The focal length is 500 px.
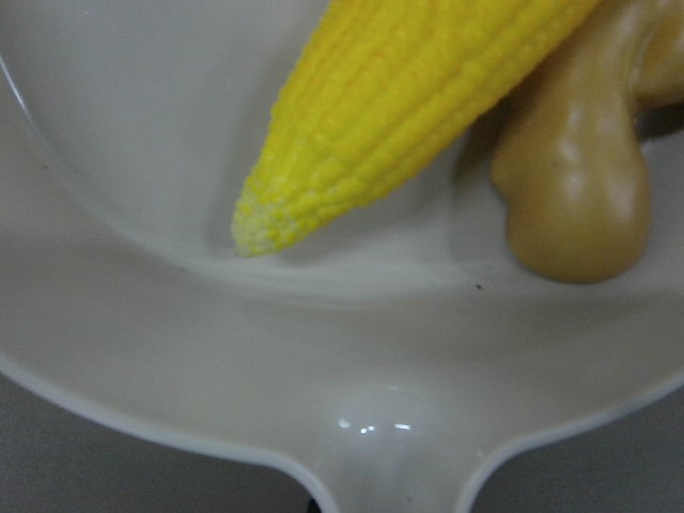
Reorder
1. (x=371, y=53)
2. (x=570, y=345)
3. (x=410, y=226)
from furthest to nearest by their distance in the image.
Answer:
1. (x=410, y=226)
2. (x=570, y=345)
3. (x=371, y=53)

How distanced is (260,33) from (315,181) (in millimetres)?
50

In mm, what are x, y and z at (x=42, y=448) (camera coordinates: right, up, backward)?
(-106, -67, -175)

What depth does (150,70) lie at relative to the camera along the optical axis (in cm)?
14.0

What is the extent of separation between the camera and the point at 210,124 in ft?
0.478

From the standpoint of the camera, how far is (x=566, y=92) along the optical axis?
12.6cm

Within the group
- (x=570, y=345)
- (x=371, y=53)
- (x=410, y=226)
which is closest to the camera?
(x=371, y=53)

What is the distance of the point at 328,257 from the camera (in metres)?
0.163

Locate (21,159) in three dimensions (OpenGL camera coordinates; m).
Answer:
(-0.090, 0.028, -0.140)

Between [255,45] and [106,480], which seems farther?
[106,480]

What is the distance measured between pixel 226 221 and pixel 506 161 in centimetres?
8.6

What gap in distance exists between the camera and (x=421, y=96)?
0.109 m

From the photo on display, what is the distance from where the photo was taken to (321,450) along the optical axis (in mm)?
103

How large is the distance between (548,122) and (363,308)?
0.076 m

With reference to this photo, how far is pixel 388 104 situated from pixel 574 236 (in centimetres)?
6.3

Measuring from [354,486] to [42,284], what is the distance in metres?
0.089

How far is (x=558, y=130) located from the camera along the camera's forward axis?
0.128 m

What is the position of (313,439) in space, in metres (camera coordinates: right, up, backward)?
(-0.006, -0.038, -0.105)

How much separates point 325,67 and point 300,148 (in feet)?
0.062

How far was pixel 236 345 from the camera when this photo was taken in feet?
0.437

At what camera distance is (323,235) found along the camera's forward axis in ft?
0.526

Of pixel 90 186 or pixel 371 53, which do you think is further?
pixel 90 186
